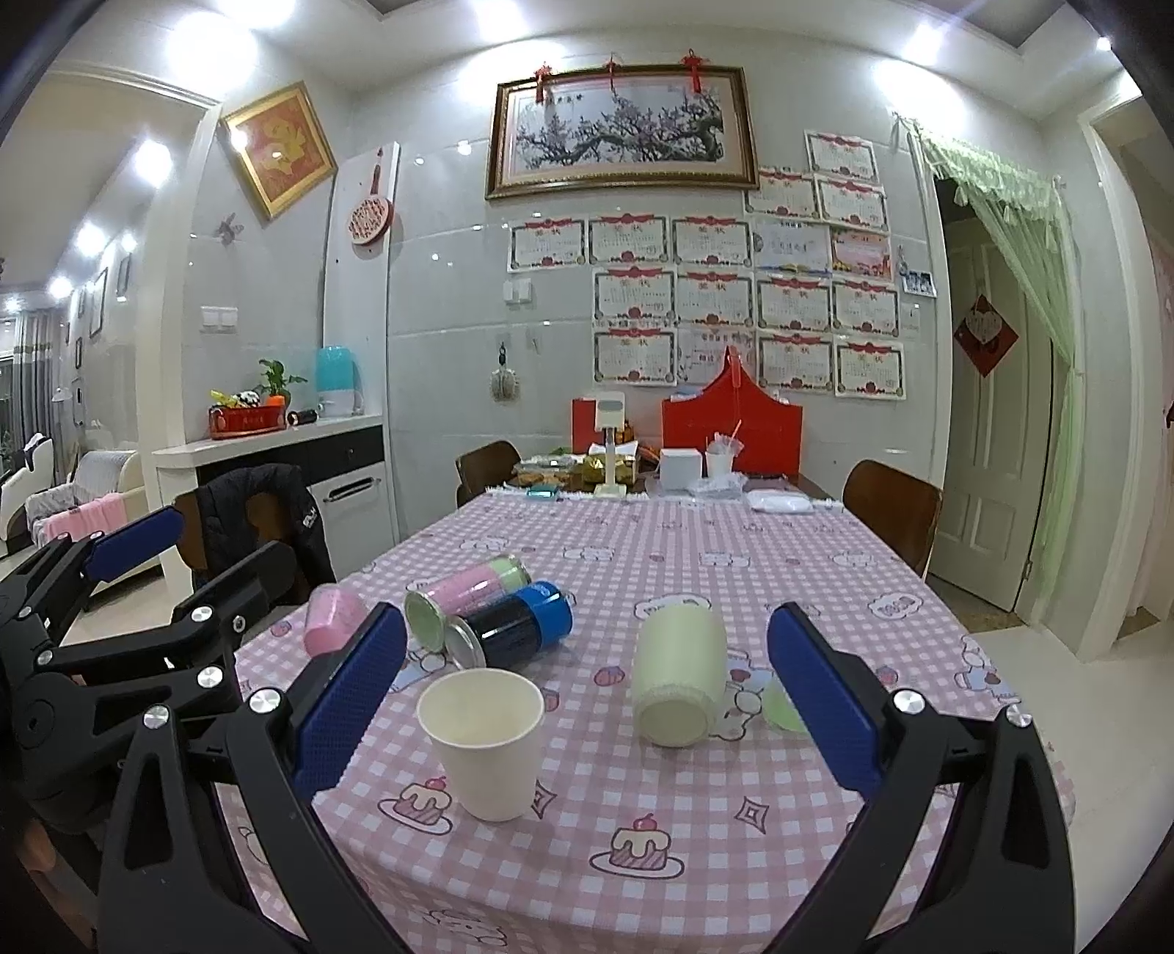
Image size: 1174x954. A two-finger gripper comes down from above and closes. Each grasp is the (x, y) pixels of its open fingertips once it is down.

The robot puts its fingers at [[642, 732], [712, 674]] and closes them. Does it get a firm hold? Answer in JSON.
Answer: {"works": false, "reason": "finger_hits_object"}

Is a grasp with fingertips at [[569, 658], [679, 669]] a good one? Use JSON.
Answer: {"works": false, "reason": "finger_hits_object"}

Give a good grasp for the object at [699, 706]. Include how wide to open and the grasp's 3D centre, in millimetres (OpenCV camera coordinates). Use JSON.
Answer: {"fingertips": [[623, 666], [737, 671]], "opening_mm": 90, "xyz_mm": [74, 147, 325]}

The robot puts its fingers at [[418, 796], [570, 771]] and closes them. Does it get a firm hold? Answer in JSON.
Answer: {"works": false, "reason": "slips"}

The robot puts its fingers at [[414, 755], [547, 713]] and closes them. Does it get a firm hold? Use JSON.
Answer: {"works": true}

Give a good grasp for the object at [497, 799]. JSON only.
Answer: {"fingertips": [[412, 746], [558, 728]]}

